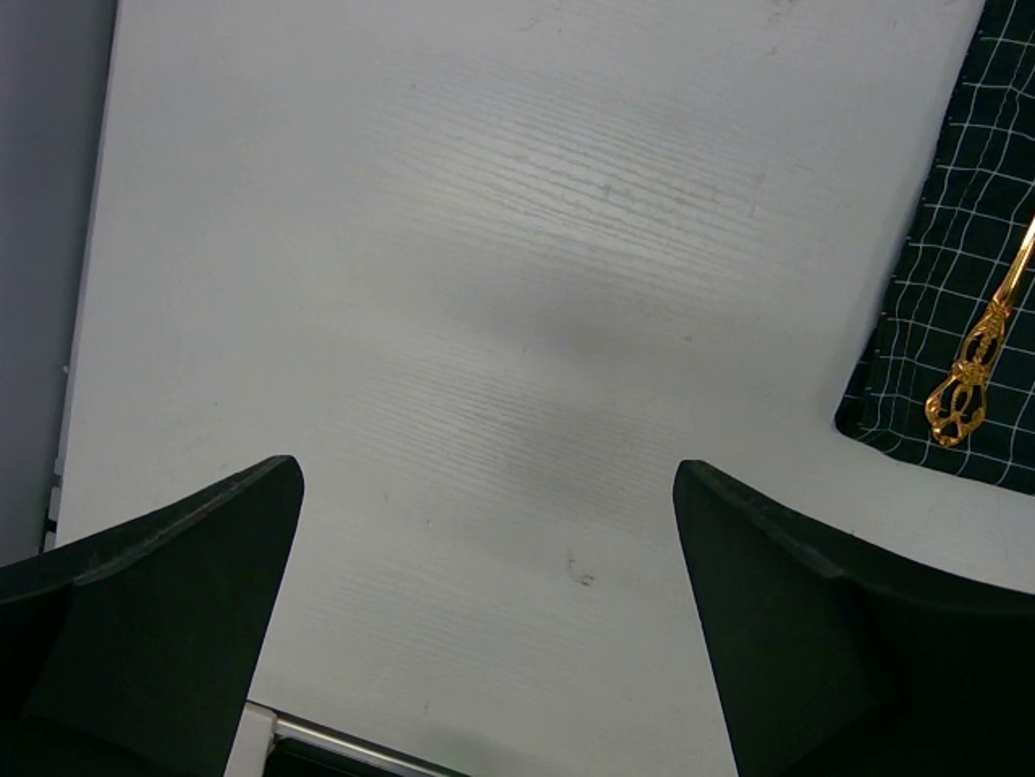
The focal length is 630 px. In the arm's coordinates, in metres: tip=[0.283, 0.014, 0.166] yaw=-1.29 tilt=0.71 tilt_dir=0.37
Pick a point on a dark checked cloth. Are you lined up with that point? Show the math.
Dark checked cloth: at (975, 209)
Where the gripper would land, going straight down: (526, 379)
Error right in the picture: about 0.182 m
Error up in the picture: about 0.074 m
Picture right, in the arm's axes = (cos(yaw), sin(yaw)) = (cos(-1.29), sin(-1.29)) = (0.277, -0.961)
Picture up, in the arm's axes = (-sin(yaw), cos(yaw)) = (0.961, 0.277)
Move = error right * picture right + error up * picture up = 0.182 * (0.277, -0.961) + 0.074 * (0.961, 0.277) = (0.122, -0.154) m
New position = tip + move = (0.283, 0.014) + (0.122, -0.154) = (0.405, -0.140) m
Length of the move = sqrt(0.122^2 + (-0.154)^2) = 0.196 m
Lined up (within 0.02 m)? 0.196 >= 0.02, so no
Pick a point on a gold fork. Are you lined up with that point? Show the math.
Gold fork: at (964, 387)
Where the gripper would land, going straight down: (526, 379)
Error right in the picture: about 0.187 m
Error up in the picture: about 0.001 m
Picture right, in the arm's axes = (cos(yaw), sin(yaw)) = (cos(-1.29), sin(-1.29)) = (0.277, -0.961)
Picture up, in the arm's axes = (-sin(yaw), cos(yaw)) = (0.961, 0.277)
Move = error right * picture right + error up * picture up = 0.187 * (0.277, -0.961) + 0.001 * (0.961, 0.277) = (0.053, -0.179) m
New position = tip + move = (0.283, 0.014) + (0.053, -0.179) = (0.336, -0.165) m
Length of the move = sqrt(0.053^2 + (-0.179)^2) = 0.187 m
Lined up (within 0.02 m)? 0.187 >= 0.02, so no
